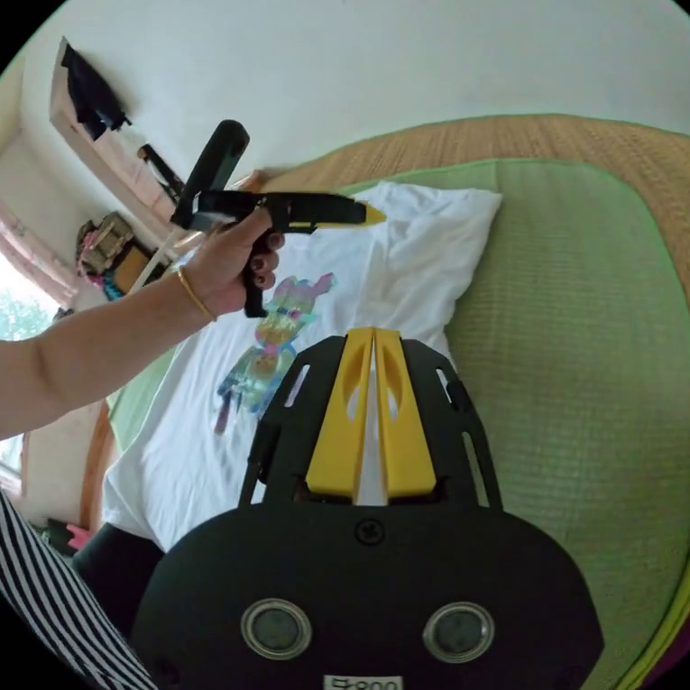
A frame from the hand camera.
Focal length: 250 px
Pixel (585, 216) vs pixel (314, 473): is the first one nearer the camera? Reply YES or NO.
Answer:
NO
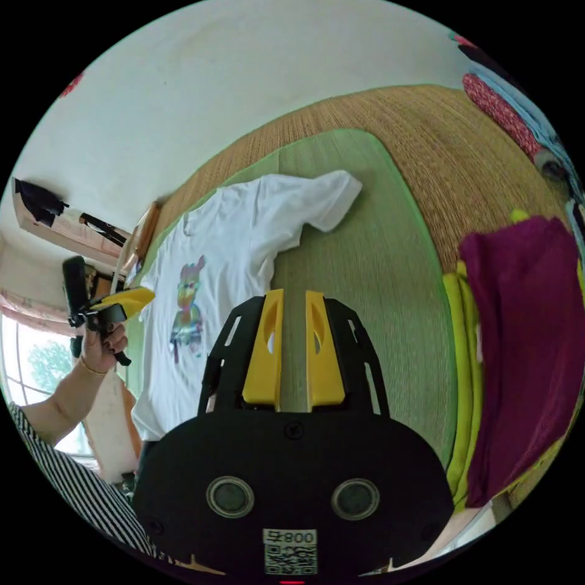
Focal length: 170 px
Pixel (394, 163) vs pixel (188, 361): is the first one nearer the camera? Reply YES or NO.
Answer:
YES
